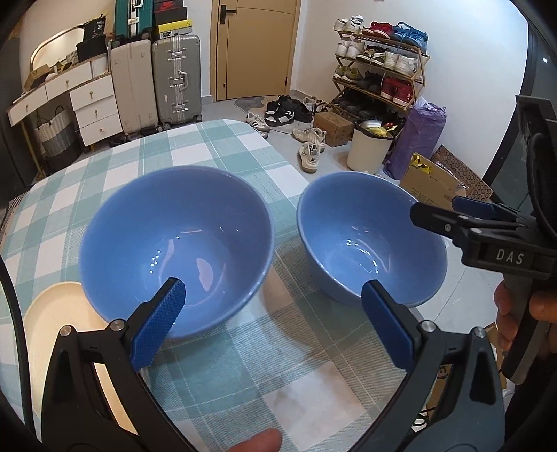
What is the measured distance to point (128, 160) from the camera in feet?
1.466

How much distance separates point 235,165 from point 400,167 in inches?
64.24

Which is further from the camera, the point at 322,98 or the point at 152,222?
the point at 322,98

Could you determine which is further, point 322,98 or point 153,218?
point 322,98

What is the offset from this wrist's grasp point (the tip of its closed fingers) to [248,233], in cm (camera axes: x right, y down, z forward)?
(-2.7, -1.7, 10.1)

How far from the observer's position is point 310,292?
0.836ft

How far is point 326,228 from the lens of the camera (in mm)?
279

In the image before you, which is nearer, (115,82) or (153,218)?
(153,218)

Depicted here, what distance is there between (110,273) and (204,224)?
140mm

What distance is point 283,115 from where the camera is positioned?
202.0 centimetres

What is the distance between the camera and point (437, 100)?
124.7cm

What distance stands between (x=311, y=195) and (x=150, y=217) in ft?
0.677

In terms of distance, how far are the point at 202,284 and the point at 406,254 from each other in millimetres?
262

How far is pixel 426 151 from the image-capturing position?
1.403 metres

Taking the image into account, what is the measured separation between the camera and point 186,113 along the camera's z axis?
1860 mm

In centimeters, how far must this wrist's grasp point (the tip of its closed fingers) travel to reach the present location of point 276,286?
13.6

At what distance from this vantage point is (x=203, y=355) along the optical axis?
0.187 m

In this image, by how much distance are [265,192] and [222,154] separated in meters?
0.166

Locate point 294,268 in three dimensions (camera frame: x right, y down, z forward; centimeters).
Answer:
(2.9, 6.8, 27.7)

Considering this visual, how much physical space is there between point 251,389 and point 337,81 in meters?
2.422

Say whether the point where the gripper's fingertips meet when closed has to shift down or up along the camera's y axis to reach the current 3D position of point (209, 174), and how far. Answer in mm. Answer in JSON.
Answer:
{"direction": "up", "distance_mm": 89}

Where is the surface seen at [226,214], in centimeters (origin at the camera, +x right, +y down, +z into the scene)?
(-5.7, -0.5, 25.7)

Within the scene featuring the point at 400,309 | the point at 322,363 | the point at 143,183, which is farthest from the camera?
the point at 143,183

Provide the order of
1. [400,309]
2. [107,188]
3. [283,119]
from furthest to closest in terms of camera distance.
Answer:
[283,119], [107,188], [400,309]

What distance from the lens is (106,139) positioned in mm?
1678

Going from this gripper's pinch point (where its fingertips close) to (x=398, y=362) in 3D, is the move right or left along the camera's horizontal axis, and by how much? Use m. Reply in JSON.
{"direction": "right", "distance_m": 0.050}

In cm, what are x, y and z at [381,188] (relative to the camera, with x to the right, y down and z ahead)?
(15.2, -4.1, 26.8)
